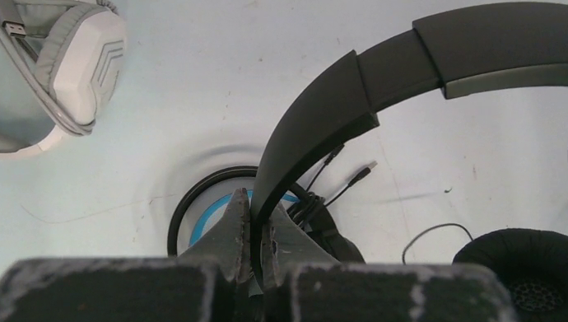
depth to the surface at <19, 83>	14.8in
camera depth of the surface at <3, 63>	14.7in
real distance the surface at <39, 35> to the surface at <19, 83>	4.4in
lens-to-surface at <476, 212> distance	19.0in
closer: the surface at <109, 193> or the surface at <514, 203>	the surface at <109, 193>
